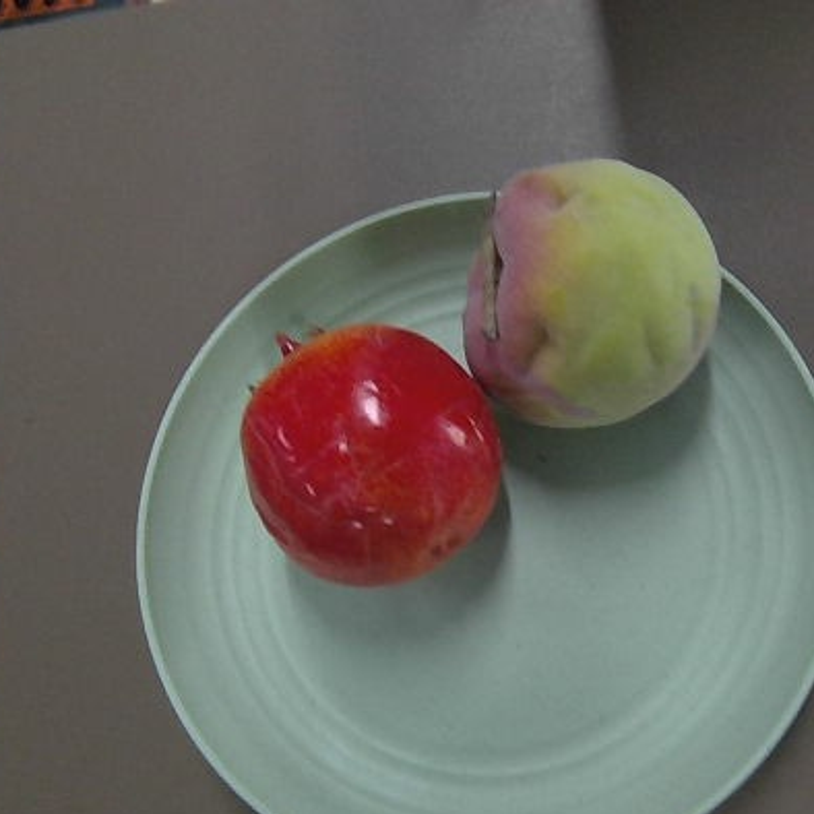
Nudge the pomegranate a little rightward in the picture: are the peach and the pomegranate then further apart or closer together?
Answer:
closer together
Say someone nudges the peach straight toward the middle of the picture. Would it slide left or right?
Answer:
left
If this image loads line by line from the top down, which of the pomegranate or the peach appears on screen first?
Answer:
the peach
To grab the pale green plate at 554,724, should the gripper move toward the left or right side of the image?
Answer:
right
